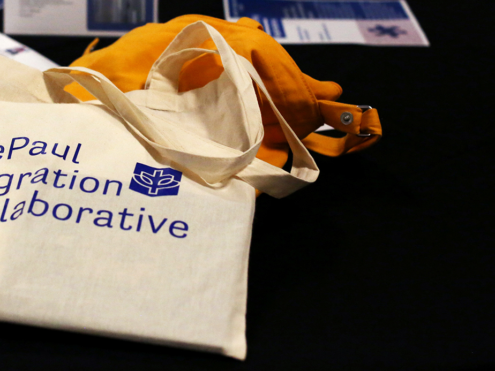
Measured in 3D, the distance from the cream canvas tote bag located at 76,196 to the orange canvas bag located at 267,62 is 273 mm.
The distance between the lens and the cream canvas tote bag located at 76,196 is 1093 mm.
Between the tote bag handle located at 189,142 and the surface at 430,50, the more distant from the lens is the surface at 430,50.
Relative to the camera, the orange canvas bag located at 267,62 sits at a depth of 1233 mm.
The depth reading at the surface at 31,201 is 1092 mm.
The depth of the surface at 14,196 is 1098 mm.
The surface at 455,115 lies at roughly 1379 mm from the camera.
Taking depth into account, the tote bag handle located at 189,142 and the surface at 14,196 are 184 mm apart.
